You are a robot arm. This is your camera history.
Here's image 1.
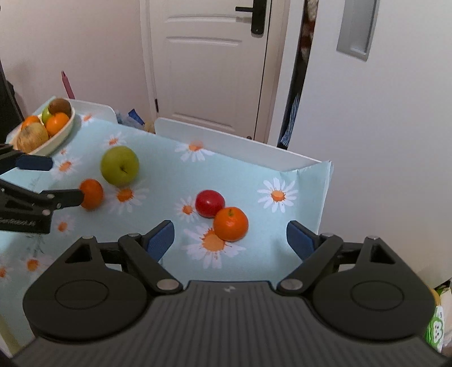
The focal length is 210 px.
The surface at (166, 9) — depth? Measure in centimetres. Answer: 93.2
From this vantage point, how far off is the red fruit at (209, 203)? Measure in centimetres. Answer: 22.8
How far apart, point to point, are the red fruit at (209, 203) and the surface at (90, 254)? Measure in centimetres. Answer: 16.4
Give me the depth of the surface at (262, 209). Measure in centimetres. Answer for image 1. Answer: 25.0
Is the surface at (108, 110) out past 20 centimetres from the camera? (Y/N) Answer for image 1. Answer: Y
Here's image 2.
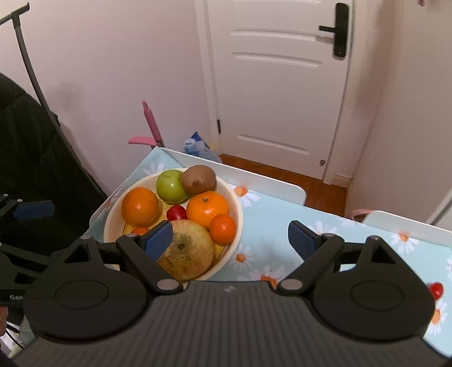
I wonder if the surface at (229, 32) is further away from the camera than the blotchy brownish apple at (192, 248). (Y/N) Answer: Y
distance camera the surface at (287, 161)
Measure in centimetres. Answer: 138.0
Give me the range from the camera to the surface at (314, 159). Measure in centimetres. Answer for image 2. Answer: 126.8
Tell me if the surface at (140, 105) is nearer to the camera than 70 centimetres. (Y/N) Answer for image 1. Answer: N
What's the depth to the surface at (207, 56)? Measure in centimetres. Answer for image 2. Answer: 110.7
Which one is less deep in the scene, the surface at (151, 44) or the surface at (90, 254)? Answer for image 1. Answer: surface at (90, 254)
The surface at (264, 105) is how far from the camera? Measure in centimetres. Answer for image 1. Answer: 115.9
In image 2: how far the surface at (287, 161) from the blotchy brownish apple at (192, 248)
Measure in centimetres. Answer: 125.9
